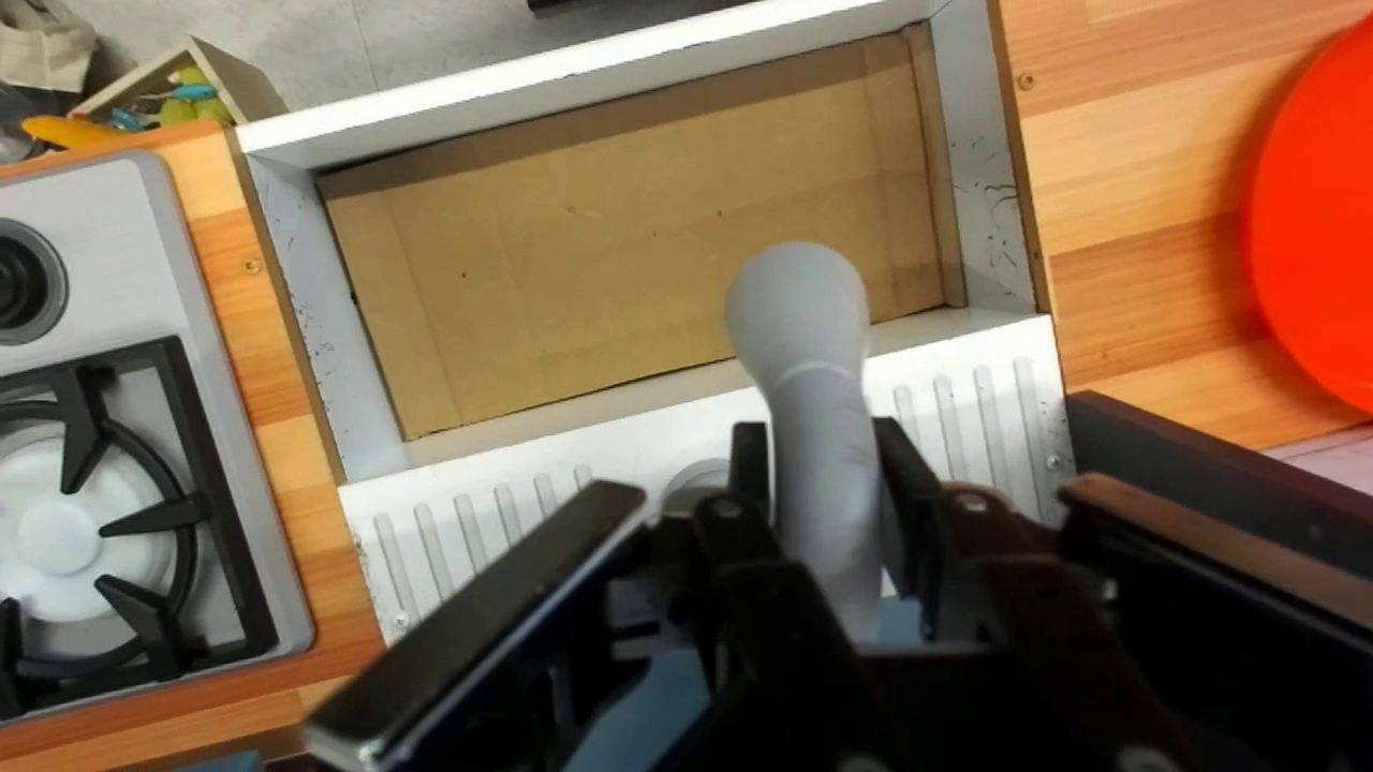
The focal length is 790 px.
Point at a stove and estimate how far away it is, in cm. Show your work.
Pixel: (150, 582)
Edges: (35, 176), (159, 685)
Size in the image = √((159 − 35)² + (685 − 176)²) = 524 px
Physical size ≈ 21.2 cm
Distance = focal length × physical size / size in the image = 790 × 21.2 / 524 = 32.0 cm
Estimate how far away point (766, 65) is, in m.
0.409
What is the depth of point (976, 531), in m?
0.118
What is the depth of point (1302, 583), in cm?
9.9
